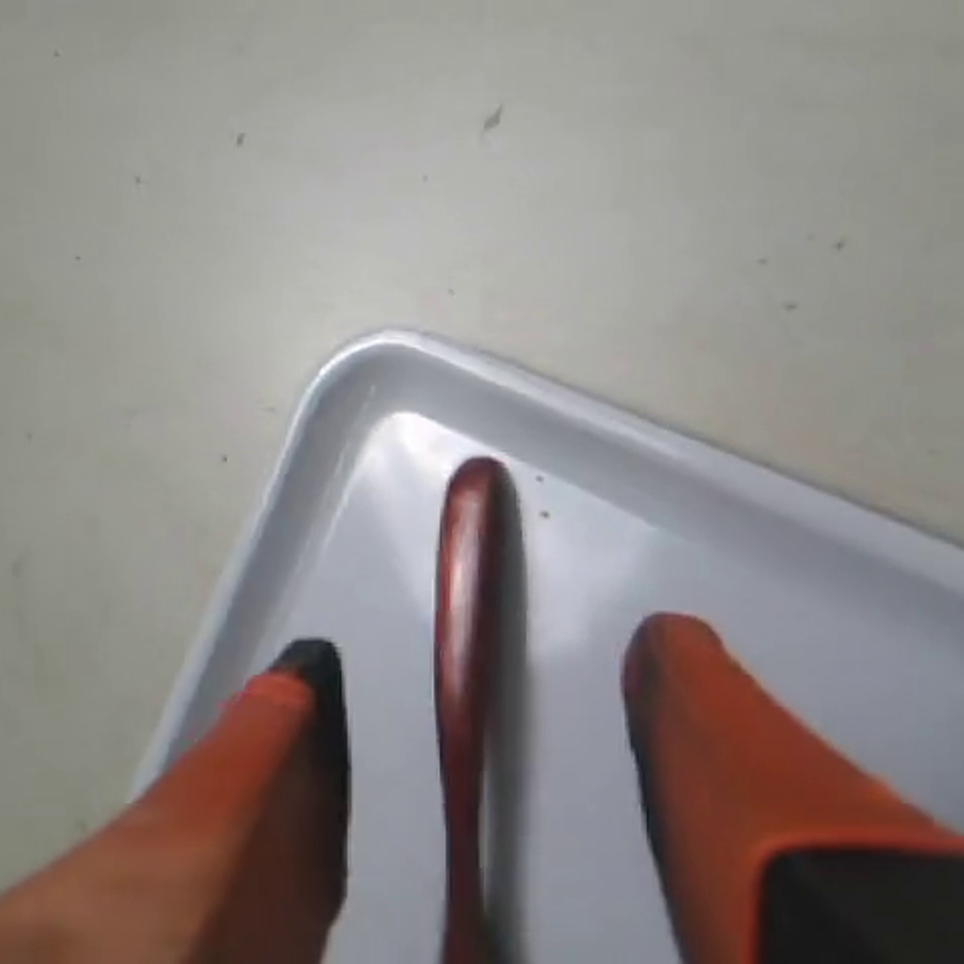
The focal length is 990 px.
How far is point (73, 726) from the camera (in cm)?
28.4
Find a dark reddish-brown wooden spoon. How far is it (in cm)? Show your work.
Location: (468, 581)
Edges: (435, 709), (488, 711)
Size in the image = √((488 - 435)² + (711 - 709)²) = 53 px
True size ≈ 1.1 cm
Depth = focal length · true size / size in the image = 990 · 1.1 / 53 = 20.5 cm
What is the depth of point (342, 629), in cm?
23.8
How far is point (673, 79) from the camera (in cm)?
20.7
